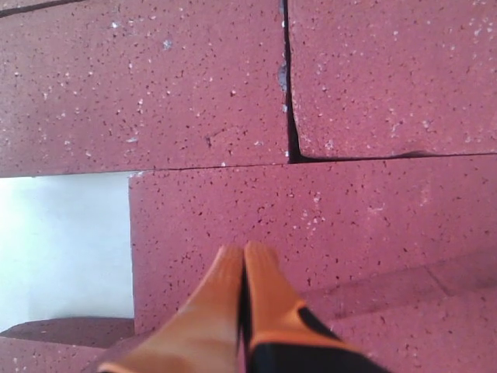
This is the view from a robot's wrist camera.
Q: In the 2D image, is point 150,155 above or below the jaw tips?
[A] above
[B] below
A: A
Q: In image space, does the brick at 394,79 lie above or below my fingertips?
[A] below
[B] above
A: B
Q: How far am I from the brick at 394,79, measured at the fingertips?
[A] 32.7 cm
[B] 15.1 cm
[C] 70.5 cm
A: B
